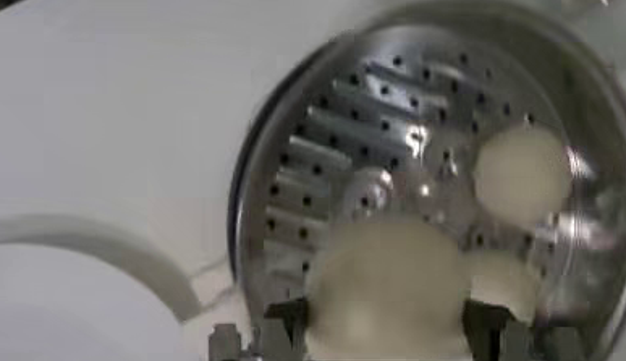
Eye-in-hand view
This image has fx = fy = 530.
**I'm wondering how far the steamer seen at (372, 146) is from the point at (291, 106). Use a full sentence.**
The Euclidean distance from the point at (291, 106) to the steamer seen at (372, 146) measures 2.7 inches.

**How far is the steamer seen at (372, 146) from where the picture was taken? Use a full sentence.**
The estimated depth of the steamer seen at (372, 146) from the camera is 15.2 inches.

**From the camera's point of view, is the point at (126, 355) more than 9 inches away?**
Yep

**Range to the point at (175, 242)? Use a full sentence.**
The z-distance from the camera to the point at (175, 242) is 19.9 inches.

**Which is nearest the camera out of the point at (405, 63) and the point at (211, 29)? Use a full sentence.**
Between the point at (211, 29) and the point at (405, 63), the nearer to the camera turns out to be the point at (405, 63).

